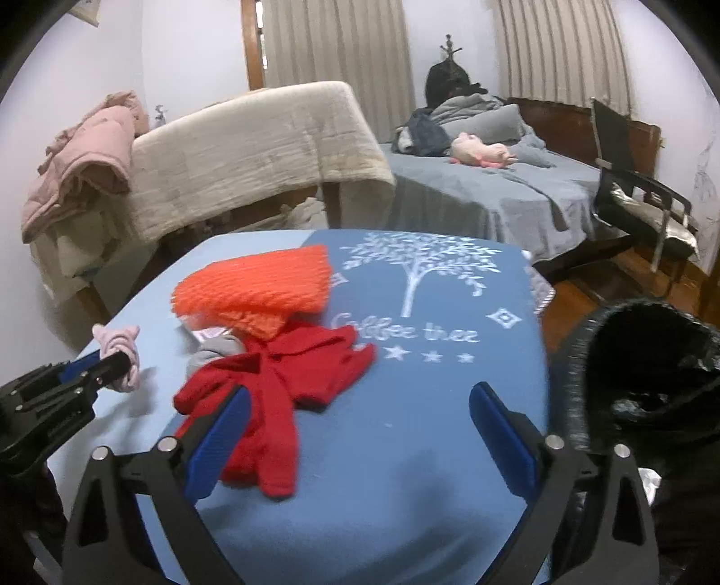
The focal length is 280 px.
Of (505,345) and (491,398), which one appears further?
(505,345)

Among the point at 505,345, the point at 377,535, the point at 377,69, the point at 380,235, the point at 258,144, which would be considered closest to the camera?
the point at 377,535

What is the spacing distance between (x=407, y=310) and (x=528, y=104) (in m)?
3.176

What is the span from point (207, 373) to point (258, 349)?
0.053 metres

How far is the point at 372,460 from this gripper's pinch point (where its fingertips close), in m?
0.065

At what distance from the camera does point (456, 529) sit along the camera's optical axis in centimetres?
11.0

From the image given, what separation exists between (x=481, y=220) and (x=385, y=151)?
1257 millimetres

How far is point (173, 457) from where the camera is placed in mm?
58

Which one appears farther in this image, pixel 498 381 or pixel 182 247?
pixel 182 247

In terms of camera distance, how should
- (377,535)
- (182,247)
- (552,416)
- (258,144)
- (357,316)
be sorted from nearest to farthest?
(377,535) < (552,416) < (357,316) < (258,144) < (182,247)

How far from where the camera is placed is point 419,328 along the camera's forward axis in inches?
9.60

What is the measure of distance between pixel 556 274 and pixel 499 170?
54.7 cm

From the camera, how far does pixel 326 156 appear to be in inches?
23.90

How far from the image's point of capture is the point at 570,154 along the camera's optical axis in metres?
1.744

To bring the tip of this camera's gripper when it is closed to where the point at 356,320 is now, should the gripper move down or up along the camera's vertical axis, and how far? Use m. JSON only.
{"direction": "up", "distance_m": 0.024}

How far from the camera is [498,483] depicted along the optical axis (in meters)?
0.128

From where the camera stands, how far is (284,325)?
0.767 ft

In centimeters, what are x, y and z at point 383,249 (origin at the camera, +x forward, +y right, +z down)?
(36.8, 3.0, -7.7)

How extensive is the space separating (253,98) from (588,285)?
154.0 cm

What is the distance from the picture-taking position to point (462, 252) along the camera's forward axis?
34.5 cm

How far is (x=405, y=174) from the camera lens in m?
1.071

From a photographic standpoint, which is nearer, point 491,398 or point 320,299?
point 491,398

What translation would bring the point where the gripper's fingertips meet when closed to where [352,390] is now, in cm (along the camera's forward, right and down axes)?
(7.1, -0.7, 2.6)

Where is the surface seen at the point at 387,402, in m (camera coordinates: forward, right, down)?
(0.188, 0.019, 0.068)

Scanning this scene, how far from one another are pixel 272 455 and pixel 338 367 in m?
0.083

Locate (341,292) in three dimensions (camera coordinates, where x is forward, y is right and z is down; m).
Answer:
(0.301, -0.021, -0.016)

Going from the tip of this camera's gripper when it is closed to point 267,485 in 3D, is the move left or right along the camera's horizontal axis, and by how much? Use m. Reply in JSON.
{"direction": "left", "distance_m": 0.053}
